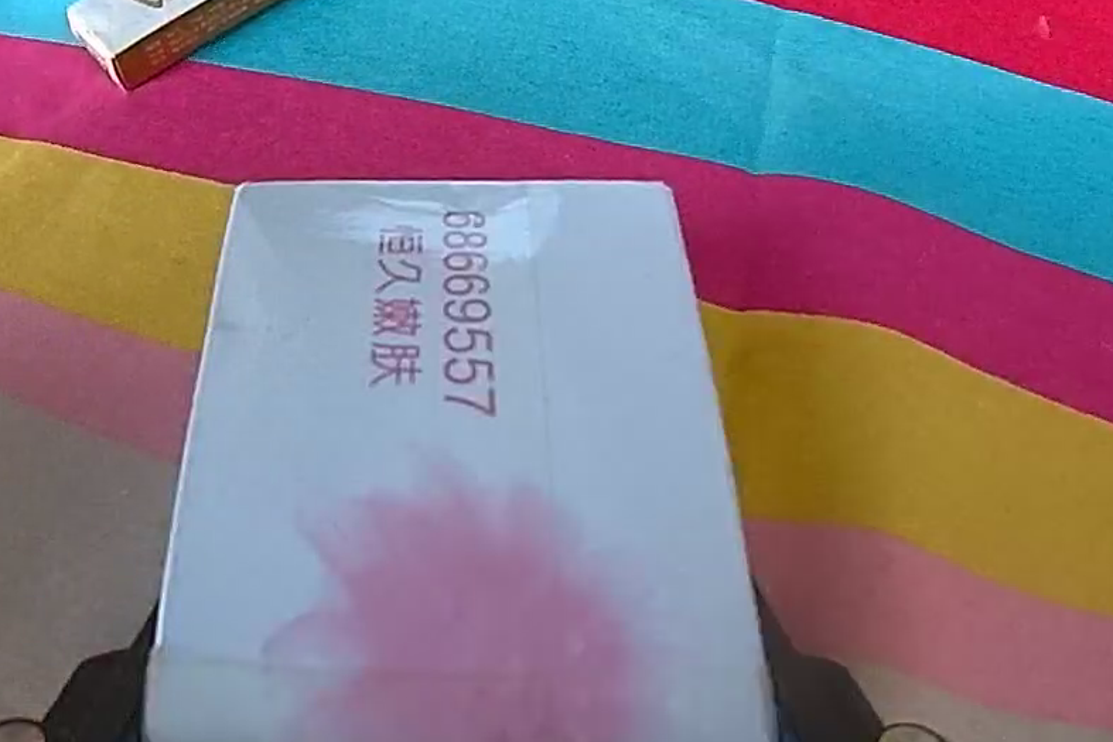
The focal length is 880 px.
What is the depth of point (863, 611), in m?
0.123
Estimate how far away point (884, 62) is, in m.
0.207
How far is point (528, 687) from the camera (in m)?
0.090
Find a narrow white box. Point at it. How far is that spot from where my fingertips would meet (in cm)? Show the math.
Where the fingertips would meet: at (468, 610), depth ≈ 12.9 cm
Narrow white box: at (456, 587), depth ≈ 9.7 cm
Ahead = object depth − fingertip depth = 9.7 − 12.9 = -3.2 cm
Right of the fingertips ≈ -0.2 cm
Down from the fingertips ≈ -1.2 cm
Distance = √(ahead² + right² + down²) = √((-3.2)² + (-0.2)² + (-1.2)²) = 3.4 cm
